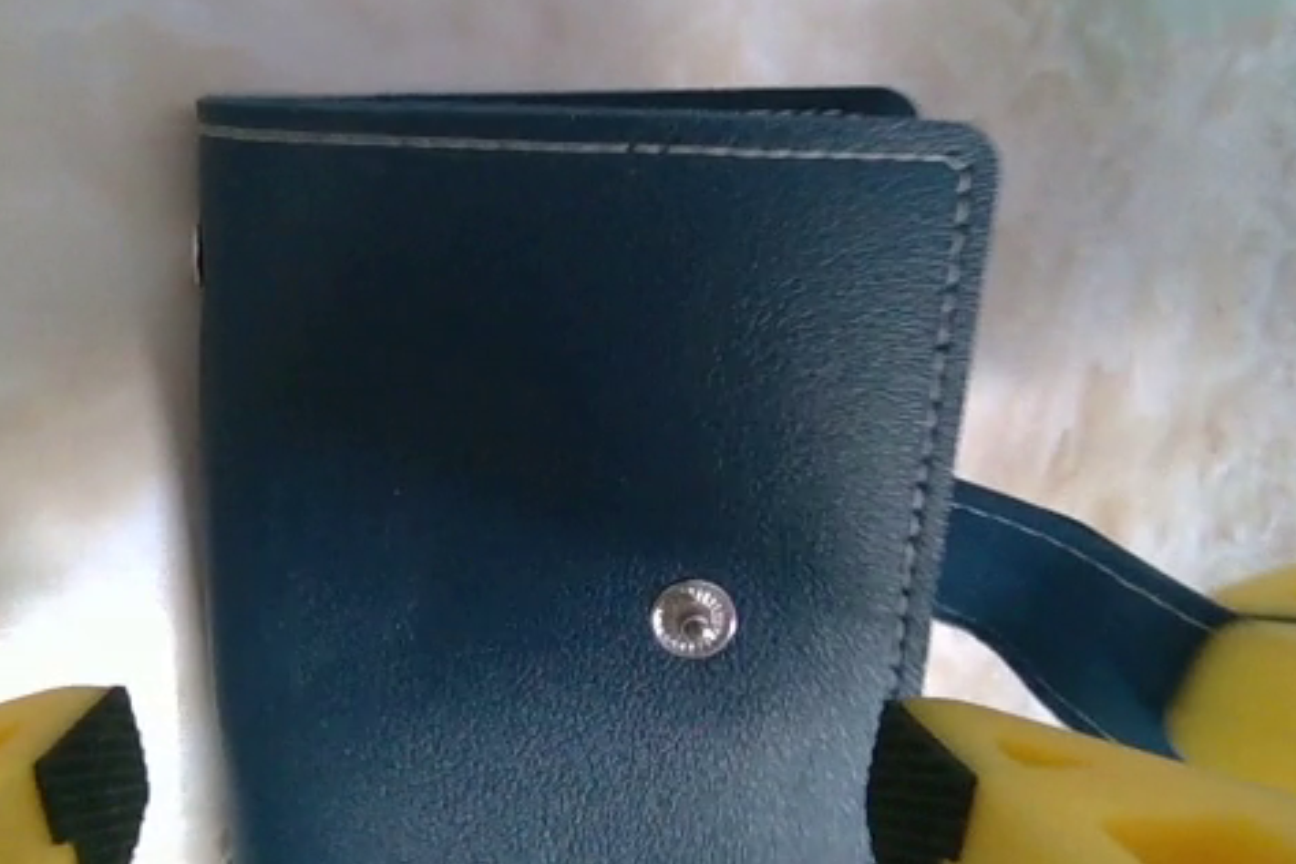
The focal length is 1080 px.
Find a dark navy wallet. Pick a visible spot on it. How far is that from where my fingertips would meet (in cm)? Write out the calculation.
Where the fingertips would meet: at (508, 746), depth ≈ 9.4 cm
Dark navy wallet: at (586, 378), depth ≈ 10.3 cm
Forward = object depth - fingertip depth = 10.3 - 9.4 = 0.9 cm
Right of the fingertips ≈ 0.8 cm
Down from the fingertips ≈ -3.2 cm
Total distance = √(forward² + right² + down²) = √(0.9² + 0.8² + (-3.2)²) = 3.4 cm
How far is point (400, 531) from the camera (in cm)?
10.7
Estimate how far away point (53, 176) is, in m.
0.103
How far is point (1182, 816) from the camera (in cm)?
7.0
